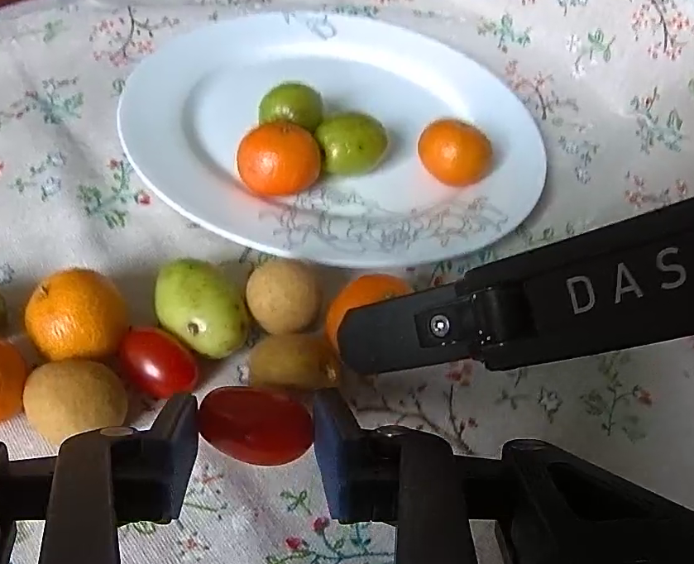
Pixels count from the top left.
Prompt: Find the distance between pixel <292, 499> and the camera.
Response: 17.2 cm.

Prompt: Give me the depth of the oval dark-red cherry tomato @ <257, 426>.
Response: 14.5 cm.

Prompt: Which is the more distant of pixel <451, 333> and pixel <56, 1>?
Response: Pixel <56, 1>.

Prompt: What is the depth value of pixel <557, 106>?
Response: 34.9 cm.

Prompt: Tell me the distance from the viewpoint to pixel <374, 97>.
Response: 31.3 cm.

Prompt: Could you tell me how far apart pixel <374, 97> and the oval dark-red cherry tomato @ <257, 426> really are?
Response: 21.6 cm.

